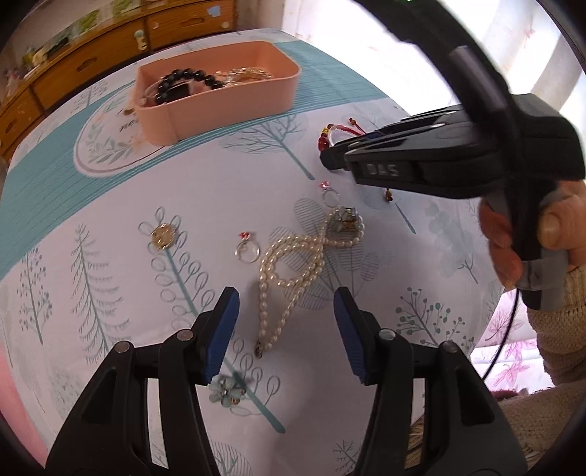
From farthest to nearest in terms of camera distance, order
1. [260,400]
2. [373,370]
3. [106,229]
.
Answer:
[106,229], [260,400], [373,370]

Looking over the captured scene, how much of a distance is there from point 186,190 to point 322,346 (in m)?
0.157

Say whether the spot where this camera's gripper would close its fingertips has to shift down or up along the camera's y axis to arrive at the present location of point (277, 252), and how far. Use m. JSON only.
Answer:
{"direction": "up", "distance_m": 0.019}

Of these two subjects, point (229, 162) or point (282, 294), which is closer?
point (282, 294)

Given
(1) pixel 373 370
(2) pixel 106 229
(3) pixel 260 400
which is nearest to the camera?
(1) pixel 373 370

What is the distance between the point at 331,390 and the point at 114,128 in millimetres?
344

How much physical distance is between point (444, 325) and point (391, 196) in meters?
0.130

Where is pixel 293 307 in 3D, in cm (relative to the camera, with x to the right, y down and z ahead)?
(0.4, 5.2, 14.5)

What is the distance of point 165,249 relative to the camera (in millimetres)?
149

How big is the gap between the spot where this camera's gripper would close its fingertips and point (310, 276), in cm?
2.8

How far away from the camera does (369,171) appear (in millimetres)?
93

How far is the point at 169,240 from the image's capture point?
0.488ft

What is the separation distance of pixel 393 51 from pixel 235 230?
1.338 feet

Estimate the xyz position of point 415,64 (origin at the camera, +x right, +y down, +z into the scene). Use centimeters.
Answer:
(22.9, -29.6, 27.2)

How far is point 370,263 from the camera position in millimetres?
164

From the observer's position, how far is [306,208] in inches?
6.93

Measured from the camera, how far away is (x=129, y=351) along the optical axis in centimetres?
6.0

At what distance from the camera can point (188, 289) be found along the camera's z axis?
14.0 centimetres

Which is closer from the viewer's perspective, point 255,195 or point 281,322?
point 281,322

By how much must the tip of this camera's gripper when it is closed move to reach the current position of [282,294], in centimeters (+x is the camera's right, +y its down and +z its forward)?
(-0.3, 0.9, 1.7)

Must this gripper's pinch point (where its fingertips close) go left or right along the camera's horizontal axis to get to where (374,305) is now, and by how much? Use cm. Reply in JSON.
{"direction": "right", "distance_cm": 6.5}

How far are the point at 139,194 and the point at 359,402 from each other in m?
0.241

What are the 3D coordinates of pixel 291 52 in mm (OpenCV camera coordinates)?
(7, -310, 302)

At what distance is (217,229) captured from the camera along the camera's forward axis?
16.0cm

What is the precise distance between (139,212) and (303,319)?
0.153 m

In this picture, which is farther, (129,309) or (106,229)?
(106,229)

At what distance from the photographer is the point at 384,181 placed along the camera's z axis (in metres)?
0.088
